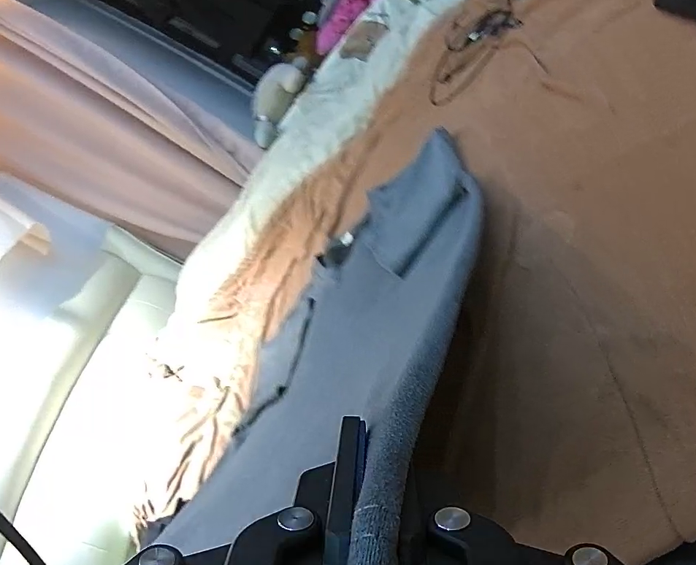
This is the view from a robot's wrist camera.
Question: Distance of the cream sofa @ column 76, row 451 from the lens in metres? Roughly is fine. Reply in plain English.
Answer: The depth of the cream sofa @ column 76, row 451 is 1.2m.

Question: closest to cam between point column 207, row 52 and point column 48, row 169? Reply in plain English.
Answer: Depth-wise, of point column 207, row 52 and point column 48, row 169, the nearer is point column 48, row 169.

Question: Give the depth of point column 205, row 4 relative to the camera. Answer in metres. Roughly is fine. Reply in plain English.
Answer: Relative to the camera, point column 205, row 4 sits at a depth of 1.8m.

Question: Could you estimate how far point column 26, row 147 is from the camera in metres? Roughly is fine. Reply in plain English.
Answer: In this image, the depth of point column 26, row 147 is roughly 1.7m.

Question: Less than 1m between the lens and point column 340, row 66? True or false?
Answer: False.

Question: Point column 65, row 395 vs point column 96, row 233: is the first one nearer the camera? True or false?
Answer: True.

